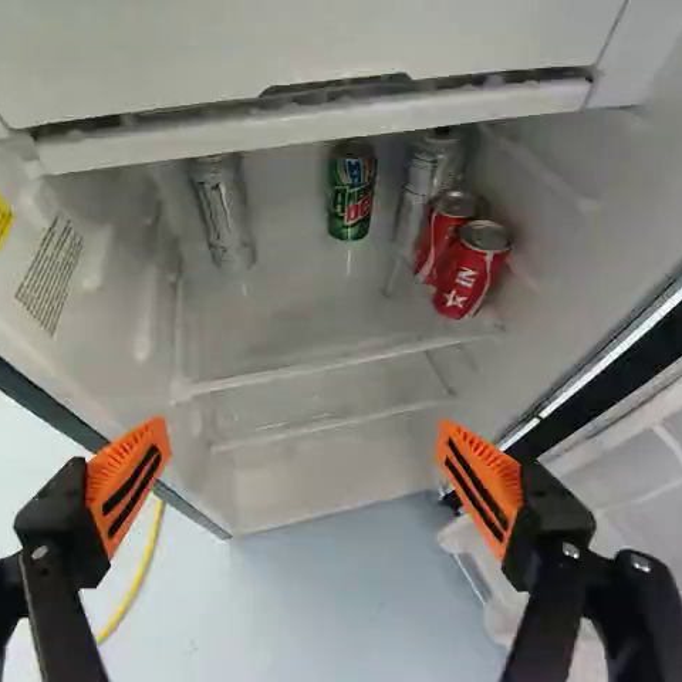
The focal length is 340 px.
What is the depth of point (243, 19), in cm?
14.5
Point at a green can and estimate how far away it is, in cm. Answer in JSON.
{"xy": [351, 189], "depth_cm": 44.9}
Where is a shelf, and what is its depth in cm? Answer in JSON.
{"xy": [276, 307], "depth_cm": 62.2}
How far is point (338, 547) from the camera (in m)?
0.611
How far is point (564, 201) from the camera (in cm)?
29.5
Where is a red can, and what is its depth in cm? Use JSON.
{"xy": [442, 235], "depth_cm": 39.4}
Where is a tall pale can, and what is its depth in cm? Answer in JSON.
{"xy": [428, 176], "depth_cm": 39.7}
